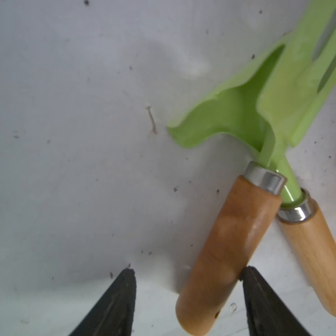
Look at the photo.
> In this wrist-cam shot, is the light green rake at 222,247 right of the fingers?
yep
